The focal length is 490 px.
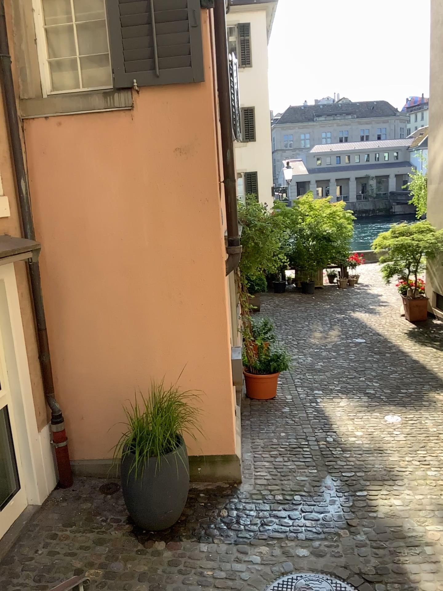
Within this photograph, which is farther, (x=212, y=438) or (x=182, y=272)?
(x=212, y=438)

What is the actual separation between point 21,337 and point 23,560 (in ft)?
5.44

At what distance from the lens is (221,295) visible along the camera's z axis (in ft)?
14.0

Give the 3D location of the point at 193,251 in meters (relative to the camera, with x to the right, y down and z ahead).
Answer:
(-0.25, -0.36, 4.22)

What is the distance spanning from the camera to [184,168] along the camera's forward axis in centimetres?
408

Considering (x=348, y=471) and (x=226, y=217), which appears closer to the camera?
(x=226, y=217)

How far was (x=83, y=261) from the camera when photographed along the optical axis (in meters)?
4.34

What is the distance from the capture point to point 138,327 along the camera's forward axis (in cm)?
441

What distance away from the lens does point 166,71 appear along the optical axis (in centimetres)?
388

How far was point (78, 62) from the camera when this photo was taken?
4.27 meters

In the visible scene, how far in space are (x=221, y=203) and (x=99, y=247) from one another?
1.14 metres

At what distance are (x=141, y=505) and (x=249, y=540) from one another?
2.88ft

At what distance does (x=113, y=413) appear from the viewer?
457 centimetres

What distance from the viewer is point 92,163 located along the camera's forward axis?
4176 mm

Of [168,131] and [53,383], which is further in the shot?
[53,383]

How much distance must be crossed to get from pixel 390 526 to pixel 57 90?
4.58 metres

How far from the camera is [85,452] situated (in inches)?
184

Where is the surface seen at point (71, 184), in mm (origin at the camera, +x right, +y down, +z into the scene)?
(-1303, -941, 4227)

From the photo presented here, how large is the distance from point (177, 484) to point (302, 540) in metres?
1.04

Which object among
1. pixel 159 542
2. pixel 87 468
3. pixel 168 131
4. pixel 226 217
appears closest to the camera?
pixel 159 542

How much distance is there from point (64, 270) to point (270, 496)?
271 cm

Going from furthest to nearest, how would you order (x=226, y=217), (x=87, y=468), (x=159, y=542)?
(x=87, y=468), (x=226, y=217), (x=159, y=542)

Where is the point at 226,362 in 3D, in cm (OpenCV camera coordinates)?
(3, 62, 442)
